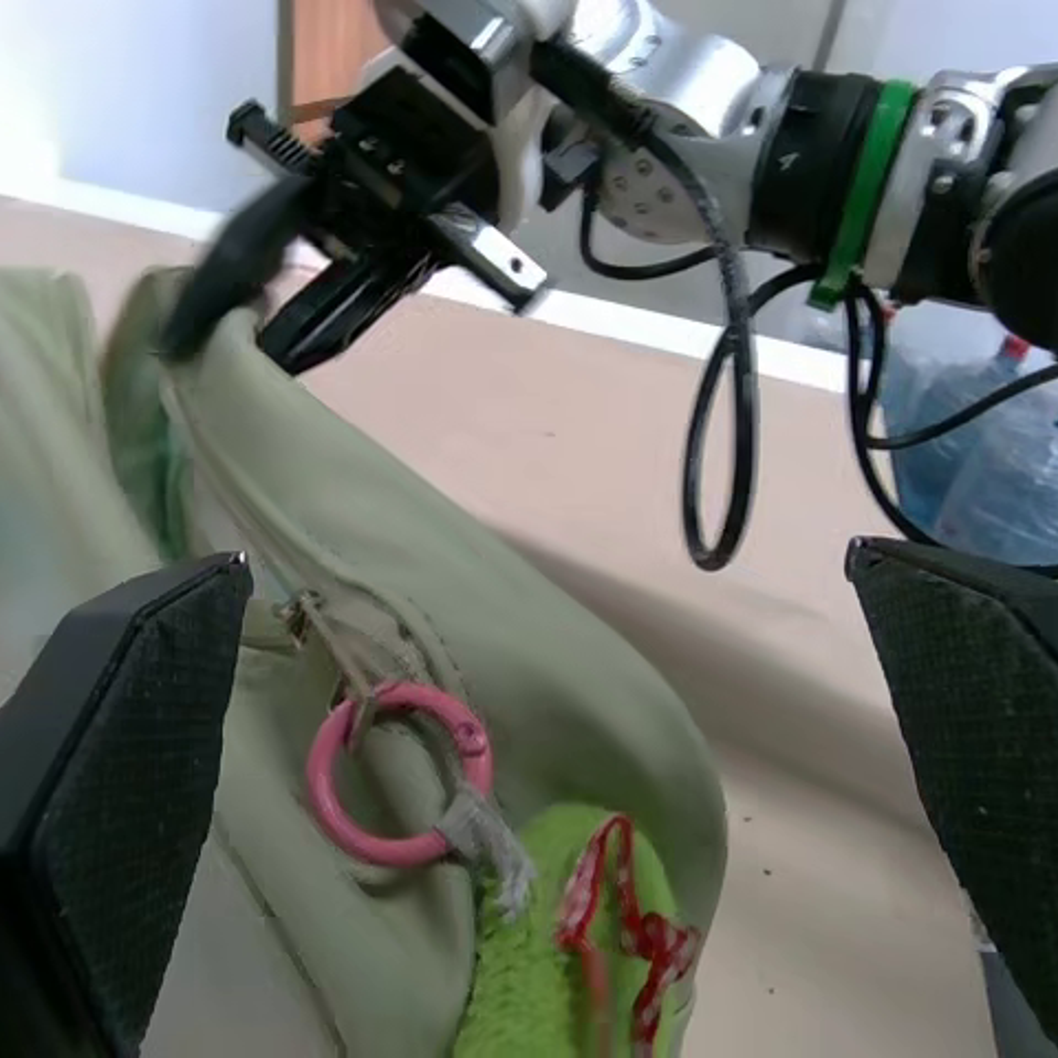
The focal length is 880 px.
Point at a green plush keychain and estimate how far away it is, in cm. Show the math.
Pixel: (576, 970)
Endpoints: (479, 924), (694, 962)
Size in pixels = √((694 − 479)² + (962 − 924)²) = 218 px
True size ≈ 3.8 cm
Distance from the camera = focal length × true size ÷ size in pixels = 880 × 3.8 ÷ 218 = 15.3 cm
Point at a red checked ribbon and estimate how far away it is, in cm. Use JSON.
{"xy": [655, 937], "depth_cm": 14.8}
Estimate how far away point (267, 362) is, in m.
0.213
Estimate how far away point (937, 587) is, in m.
0.087
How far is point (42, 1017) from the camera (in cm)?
6.0
